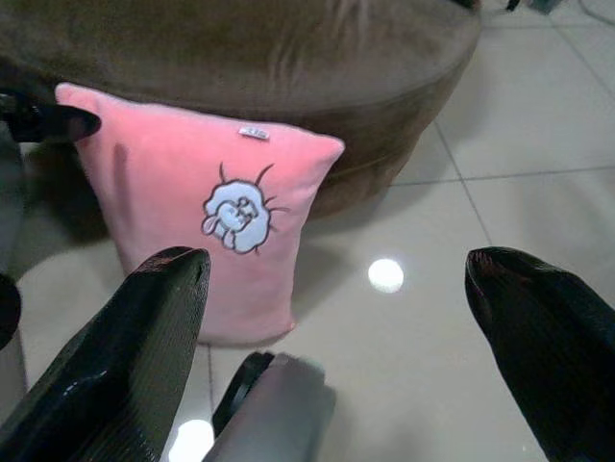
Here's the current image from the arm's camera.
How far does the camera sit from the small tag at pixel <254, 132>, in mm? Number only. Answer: 398
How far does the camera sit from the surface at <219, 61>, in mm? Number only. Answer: 420
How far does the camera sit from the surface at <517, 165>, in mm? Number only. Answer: 929
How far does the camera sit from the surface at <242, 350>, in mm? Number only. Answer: 646
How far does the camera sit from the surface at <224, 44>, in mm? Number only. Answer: 423
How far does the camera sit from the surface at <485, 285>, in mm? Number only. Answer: 94
